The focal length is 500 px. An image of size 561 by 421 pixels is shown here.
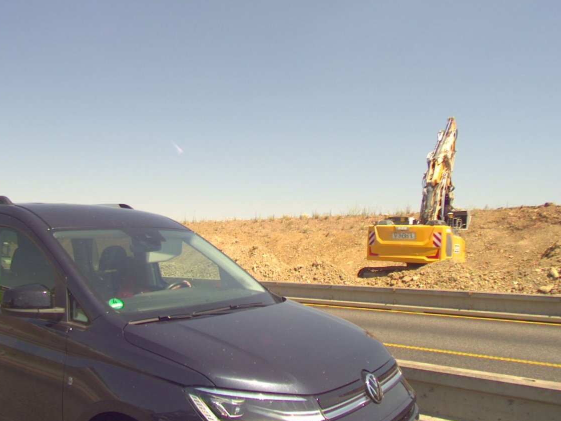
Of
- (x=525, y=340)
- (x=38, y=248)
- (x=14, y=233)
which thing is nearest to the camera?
(x=14, y=233)

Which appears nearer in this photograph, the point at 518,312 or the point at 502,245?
the point at 518,312

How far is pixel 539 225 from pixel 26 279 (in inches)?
1479

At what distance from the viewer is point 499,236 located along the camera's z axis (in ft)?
121

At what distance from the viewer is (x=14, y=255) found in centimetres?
454

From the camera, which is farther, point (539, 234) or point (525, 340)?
point (539, 234)

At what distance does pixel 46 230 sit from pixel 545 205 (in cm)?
3965

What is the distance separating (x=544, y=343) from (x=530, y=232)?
31.1 m

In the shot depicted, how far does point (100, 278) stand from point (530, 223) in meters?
37.4

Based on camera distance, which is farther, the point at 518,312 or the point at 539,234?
the point at 539,234

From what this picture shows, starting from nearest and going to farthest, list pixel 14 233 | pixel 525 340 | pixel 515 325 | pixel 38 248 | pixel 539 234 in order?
pixel 14 233 → pixel 38 248 → pixel 525 340 → pixel 515 325 → pixel 539 234

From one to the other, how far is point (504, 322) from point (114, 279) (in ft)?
26.8

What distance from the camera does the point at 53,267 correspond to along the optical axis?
488 centimetres

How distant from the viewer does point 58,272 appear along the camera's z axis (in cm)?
497

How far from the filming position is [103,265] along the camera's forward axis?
444 centimetres

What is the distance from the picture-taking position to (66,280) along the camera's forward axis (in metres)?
4.29

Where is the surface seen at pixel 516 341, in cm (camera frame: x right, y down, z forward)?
(348, 195, 820)

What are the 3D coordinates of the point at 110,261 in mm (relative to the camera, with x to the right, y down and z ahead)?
(-1567, 452, 4388)

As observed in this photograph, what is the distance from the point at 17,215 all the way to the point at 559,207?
1553 inches

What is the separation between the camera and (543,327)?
954 cm

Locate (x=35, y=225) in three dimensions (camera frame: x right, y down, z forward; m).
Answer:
(-2.25, 0.12, 4.27)

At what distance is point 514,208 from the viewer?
130ft

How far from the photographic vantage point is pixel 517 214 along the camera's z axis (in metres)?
38.8
